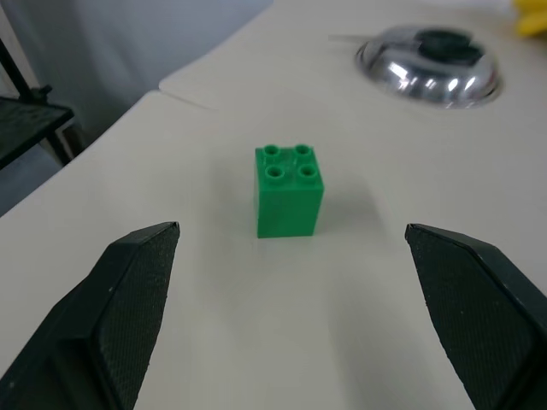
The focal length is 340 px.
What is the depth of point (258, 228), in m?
0.18
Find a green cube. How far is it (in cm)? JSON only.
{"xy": [288, 190], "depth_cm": 16.0}
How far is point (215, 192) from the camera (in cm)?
19.8
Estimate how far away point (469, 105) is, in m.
0.28
